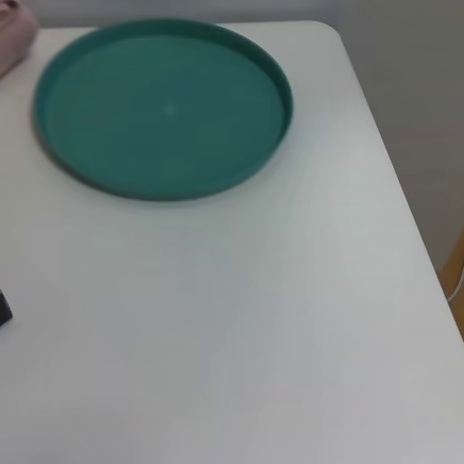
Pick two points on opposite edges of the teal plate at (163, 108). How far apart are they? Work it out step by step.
True size ≈ 19.7 cm
Edges: (32, 110), (293, 110)
Size in pixels = 293 - 32 = 261 px
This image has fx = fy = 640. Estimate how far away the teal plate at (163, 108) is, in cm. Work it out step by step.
Depth = focal length · true size / size in pixels = 640 · 19.7 / 261 = 48.3 cm
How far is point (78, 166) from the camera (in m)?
0.455
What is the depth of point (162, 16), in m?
0.596
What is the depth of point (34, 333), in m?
0.379
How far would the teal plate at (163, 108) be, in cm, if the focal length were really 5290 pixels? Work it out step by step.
Depth = focal length · true size / size in pixels = 5290 · 19.7 / 261 = 399.3 cm
